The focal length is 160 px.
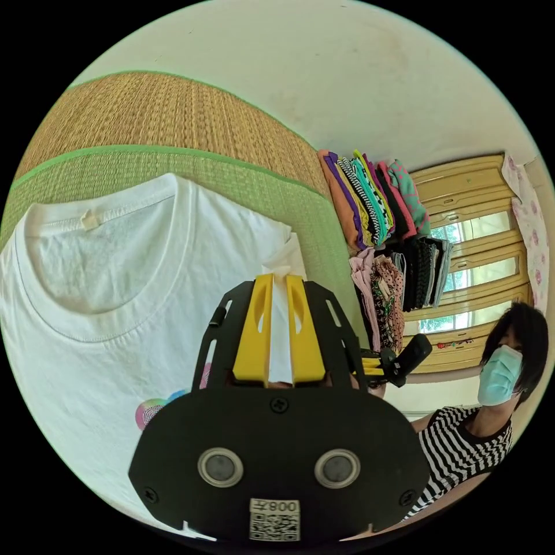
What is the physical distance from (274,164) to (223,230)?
245 millimetres

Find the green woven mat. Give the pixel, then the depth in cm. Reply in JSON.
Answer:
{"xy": [173, 165], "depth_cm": 15.2}

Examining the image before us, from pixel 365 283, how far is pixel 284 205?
0.423 meters

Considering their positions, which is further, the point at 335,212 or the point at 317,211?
the point at 335,212

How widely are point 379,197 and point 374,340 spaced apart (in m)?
0.563

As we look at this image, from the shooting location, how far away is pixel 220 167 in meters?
0.207

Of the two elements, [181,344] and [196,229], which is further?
[196,229]

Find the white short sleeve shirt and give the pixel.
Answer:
(115,277)

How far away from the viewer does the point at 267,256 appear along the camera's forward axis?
0.822 feet

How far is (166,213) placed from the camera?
5.59 inches

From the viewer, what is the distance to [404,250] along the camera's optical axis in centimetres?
81.6

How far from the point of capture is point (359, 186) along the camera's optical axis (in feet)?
1.625

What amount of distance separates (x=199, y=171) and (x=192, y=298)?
17.5 centimetres

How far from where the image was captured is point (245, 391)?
0.051 metres

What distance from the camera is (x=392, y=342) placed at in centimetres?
55.5

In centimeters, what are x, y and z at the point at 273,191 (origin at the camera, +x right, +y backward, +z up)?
(-1.3, -29.2, 18.2)

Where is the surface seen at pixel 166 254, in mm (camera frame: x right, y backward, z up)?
(-117, -142, 29)

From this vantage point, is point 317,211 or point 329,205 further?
point 329,205

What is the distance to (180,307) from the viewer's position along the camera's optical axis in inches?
5.79
